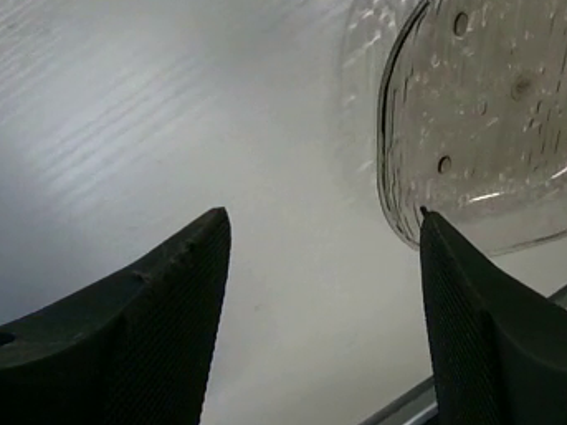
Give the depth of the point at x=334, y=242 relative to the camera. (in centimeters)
about 27.4 cm
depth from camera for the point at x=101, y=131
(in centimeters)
about 21.5 cm
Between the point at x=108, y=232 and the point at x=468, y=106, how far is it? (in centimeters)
about 14.2 cm
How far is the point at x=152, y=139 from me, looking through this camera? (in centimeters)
about 22.2 cm
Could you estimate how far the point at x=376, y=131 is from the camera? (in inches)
about 9.6 in
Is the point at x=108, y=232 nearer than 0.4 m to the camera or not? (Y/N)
Y
